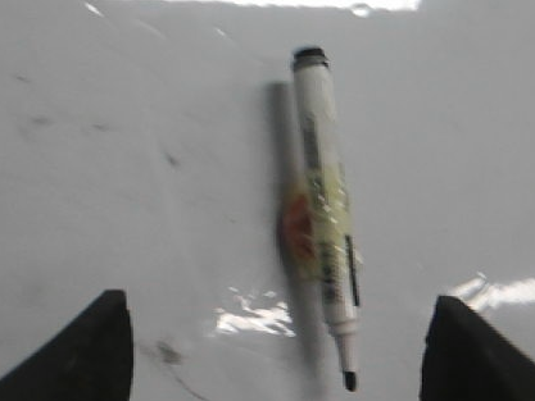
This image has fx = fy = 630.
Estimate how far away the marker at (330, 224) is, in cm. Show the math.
Actual size ≈ 13.8 cm
Edges: (309, 47), (351, 389)
Size in pixels = √((351 - 309)² + (389 - 47)²) = 345 px
Depth = focal length · actual size / size in pixels = 630 · 13.8 / 345 = 25.2 cm
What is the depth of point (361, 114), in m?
0.286
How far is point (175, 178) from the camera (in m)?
0.255
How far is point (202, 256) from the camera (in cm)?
25.4
